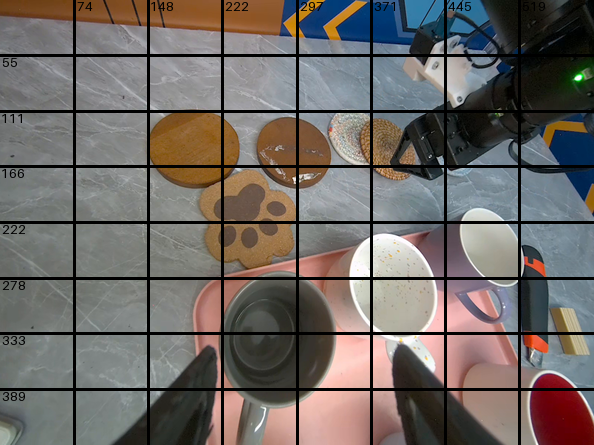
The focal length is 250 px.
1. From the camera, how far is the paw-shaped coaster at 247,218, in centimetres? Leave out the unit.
32
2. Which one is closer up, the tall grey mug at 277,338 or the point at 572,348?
tall grey mug at 277,338
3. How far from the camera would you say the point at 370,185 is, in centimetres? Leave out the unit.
38
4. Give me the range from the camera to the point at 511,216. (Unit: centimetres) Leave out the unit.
43
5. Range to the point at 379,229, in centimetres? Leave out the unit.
36
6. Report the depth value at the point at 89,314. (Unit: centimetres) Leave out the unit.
25
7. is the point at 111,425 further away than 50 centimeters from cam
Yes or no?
no
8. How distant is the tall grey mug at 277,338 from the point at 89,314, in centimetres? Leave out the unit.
18
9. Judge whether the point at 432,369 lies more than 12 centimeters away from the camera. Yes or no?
yes
